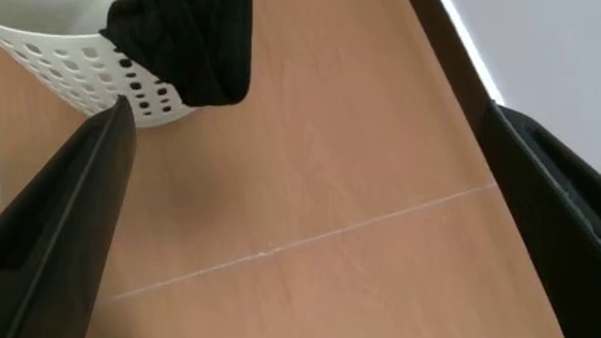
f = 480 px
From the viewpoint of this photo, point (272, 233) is 79.0 centimeters away.
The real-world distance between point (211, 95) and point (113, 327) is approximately 43.1 centimeters.
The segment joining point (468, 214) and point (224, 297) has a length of 43.7 centimeters.
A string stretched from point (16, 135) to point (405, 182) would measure 68.2 centimeters.
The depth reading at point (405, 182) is 84.7 centimeters.
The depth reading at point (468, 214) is 84.2 centimeters.
